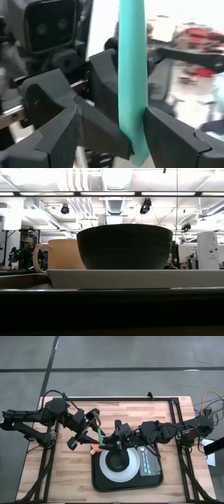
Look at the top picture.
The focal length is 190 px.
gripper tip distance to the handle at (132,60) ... 1.3 inches
